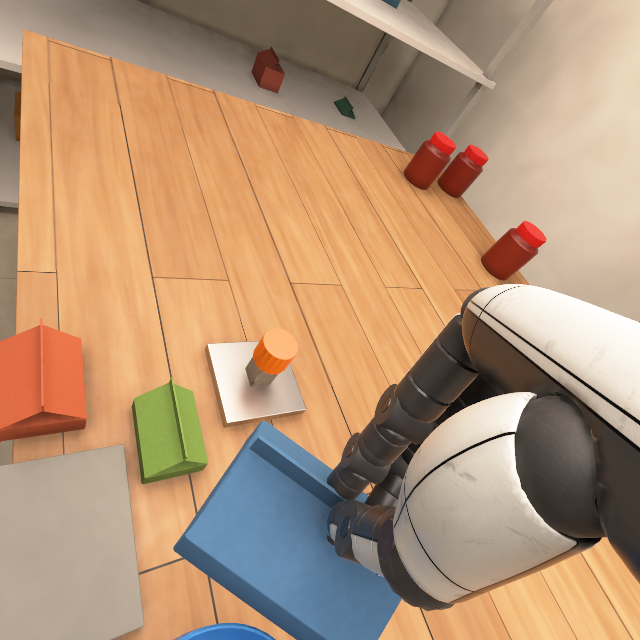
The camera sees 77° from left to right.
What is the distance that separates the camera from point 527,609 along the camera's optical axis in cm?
65.1

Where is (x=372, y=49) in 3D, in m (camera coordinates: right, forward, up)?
(0.340, 2.579, 1.750)

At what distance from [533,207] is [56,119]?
2.20 meters

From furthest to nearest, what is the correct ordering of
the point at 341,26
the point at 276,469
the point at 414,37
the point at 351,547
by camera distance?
the point at 341,26
the point at 414,37
the point at 276,469
the point at 351,547

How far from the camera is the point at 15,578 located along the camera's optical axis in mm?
395

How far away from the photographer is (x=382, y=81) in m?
2.93

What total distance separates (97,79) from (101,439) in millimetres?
917

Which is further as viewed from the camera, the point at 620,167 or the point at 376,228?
the point at 620,167

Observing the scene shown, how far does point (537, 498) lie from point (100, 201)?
847 mm

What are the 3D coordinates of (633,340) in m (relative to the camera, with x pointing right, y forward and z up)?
(0.070, 0.089, -0.005)

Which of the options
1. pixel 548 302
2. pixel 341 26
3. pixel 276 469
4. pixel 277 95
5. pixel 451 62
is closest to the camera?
pixel 548 302

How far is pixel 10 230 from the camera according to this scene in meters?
1.64

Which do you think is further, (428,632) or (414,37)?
(414,37)

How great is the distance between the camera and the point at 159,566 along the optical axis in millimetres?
461

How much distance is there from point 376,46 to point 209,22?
1.06 meters

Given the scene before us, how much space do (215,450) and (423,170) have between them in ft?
4.18

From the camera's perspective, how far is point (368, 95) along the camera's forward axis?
2981 millimetres

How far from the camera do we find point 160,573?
45.7cm

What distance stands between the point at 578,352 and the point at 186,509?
1.734ft

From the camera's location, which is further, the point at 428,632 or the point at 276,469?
the point at 428,632

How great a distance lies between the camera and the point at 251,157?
1.09 metres

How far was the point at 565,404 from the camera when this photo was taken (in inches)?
3.64

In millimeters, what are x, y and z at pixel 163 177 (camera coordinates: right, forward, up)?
(-343, 874, 312)
